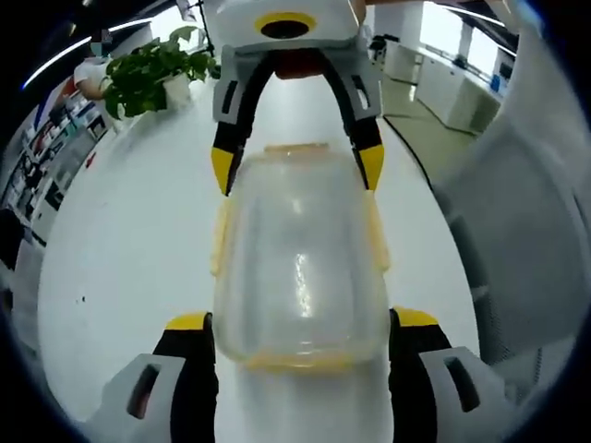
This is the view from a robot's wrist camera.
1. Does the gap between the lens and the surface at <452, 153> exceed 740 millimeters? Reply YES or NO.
YES
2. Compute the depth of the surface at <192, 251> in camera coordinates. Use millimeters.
Somewhere near 204 millimeters.
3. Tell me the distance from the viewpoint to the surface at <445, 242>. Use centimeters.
Looks like 19.3 centimeters.
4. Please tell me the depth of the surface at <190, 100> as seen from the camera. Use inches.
Looks like 17.2 inches.
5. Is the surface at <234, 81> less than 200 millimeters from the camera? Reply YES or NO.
YES
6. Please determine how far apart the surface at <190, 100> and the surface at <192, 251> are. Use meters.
Close to 0.506 meters.
